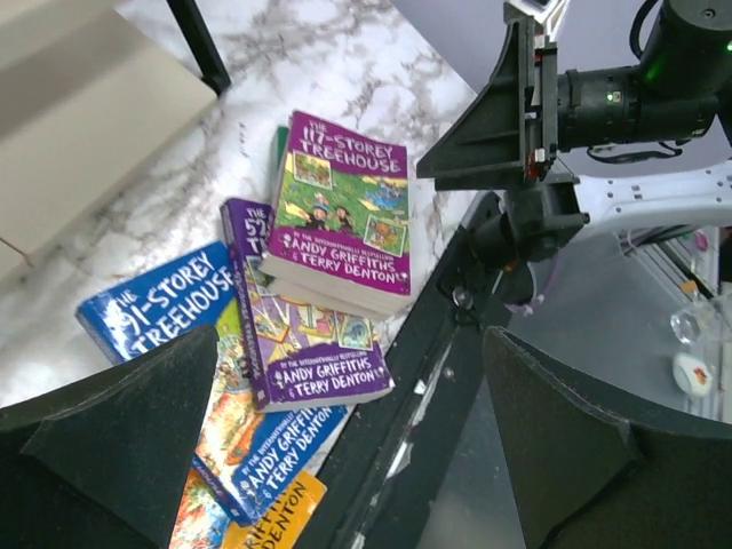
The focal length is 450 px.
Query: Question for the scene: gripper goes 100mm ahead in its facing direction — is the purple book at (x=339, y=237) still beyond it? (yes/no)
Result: yes
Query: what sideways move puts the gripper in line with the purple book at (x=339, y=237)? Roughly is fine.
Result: 20mm to the left
